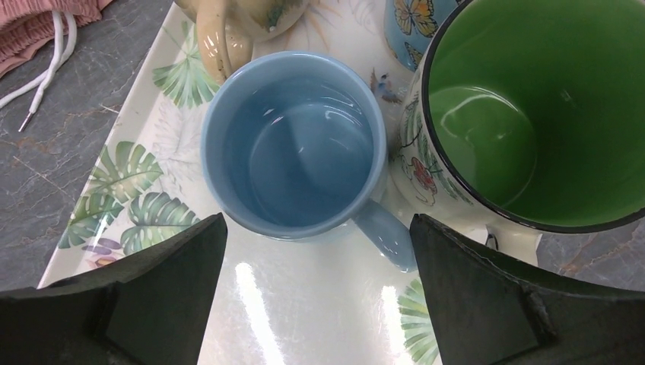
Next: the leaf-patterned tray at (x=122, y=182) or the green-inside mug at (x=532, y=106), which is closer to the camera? the green-inside mug
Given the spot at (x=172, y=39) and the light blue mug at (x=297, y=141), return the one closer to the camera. the light blue mug at (x=297, y=141)
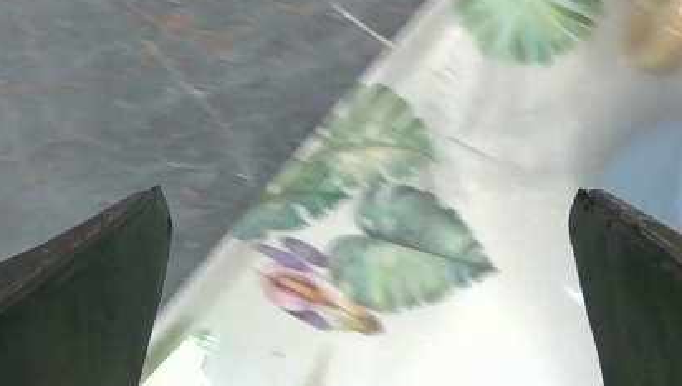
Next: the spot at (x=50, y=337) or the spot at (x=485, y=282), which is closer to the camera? the spot at (x=50, y=337)
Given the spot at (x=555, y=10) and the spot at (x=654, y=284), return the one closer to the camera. the spot at (x=654, y=284)
